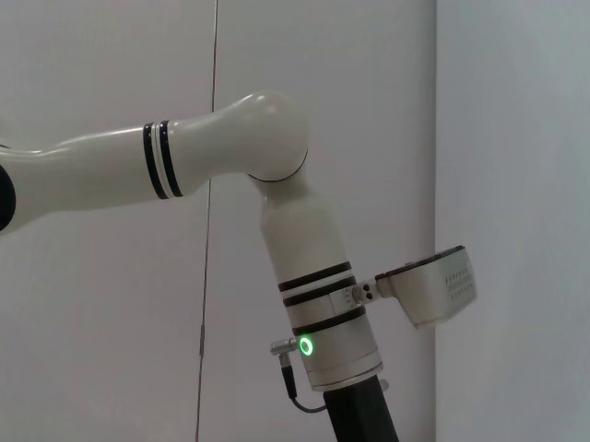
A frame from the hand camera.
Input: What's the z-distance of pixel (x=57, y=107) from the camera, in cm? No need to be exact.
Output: 78cm.
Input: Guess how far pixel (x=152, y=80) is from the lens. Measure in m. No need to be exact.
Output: 0.81m.
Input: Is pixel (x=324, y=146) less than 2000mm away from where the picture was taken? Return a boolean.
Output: True
